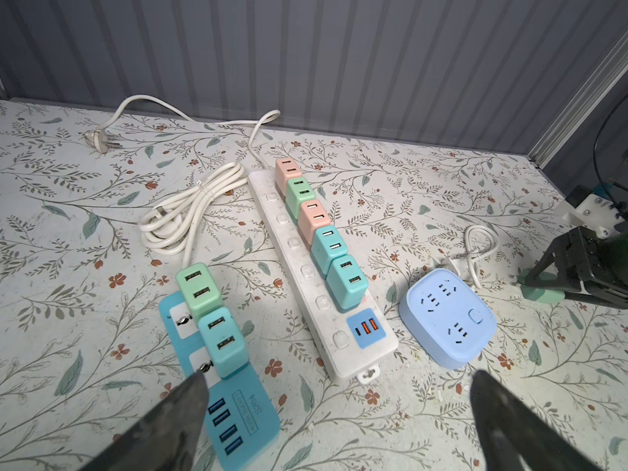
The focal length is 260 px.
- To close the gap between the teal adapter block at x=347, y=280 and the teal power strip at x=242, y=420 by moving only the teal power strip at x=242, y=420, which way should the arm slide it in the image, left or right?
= right
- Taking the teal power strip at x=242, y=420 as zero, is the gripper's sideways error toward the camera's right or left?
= right
